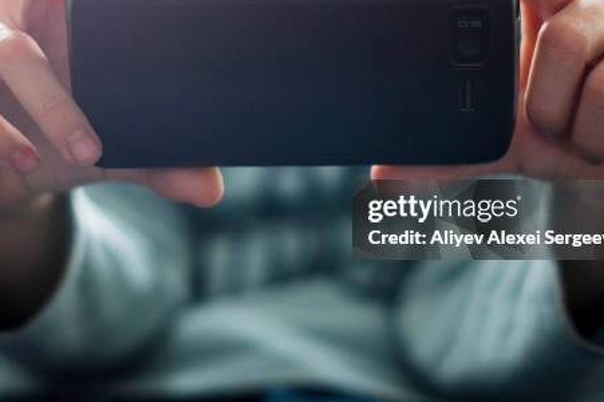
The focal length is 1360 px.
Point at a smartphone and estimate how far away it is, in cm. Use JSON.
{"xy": [296, 60], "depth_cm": 39.4}
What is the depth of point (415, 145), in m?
0.40
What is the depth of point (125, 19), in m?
0.39
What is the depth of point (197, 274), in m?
0.55
